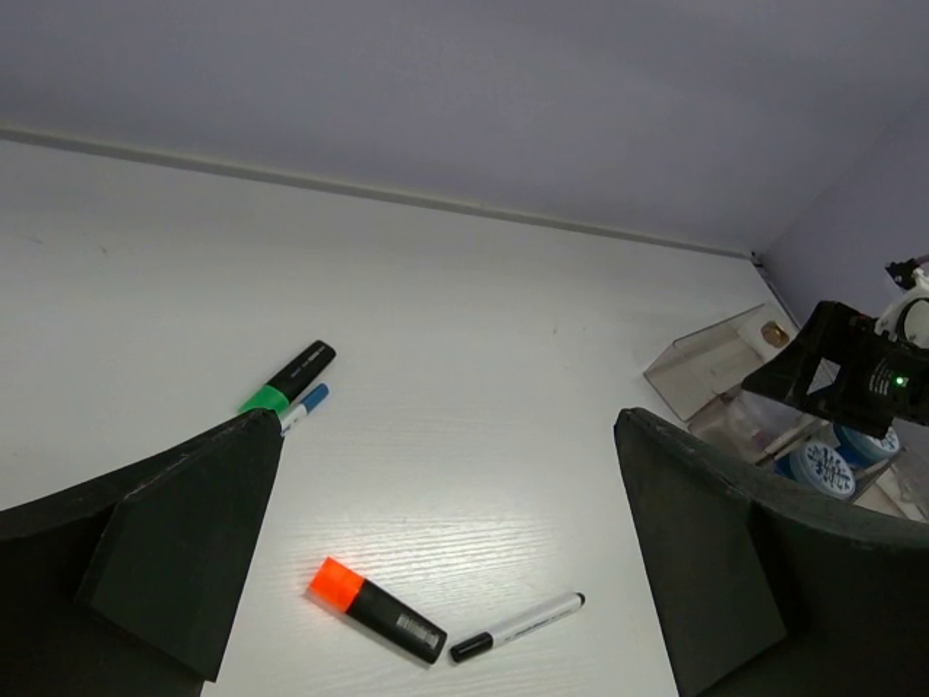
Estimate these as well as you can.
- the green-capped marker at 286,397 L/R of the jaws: left
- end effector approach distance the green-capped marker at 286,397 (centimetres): 19.1
